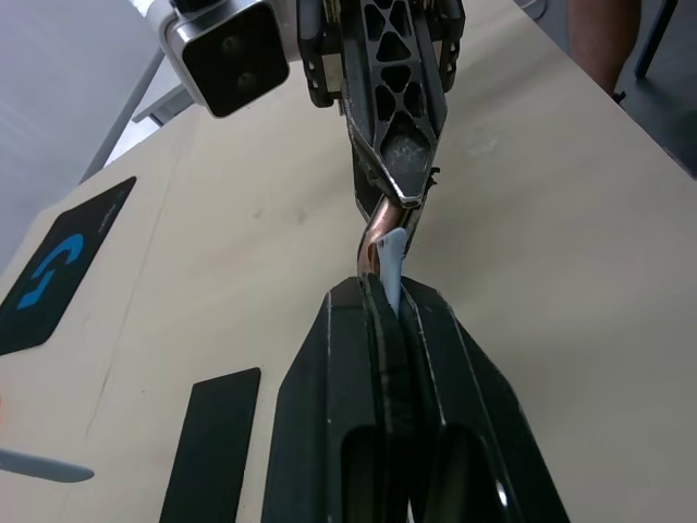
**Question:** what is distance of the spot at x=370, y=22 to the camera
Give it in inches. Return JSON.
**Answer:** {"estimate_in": 5.0}

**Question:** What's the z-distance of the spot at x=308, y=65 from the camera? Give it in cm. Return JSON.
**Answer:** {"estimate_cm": 17.0}

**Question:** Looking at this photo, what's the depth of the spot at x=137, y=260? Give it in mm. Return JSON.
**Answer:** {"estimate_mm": 480}

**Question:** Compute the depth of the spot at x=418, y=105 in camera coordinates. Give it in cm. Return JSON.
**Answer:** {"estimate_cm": 11.5}

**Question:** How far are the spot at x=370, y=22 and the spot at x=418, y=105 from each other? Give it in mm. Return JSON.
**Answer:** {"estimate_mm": 34}

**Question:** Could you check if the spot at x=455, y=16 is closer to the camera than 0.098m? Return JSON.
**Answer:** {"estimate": false}

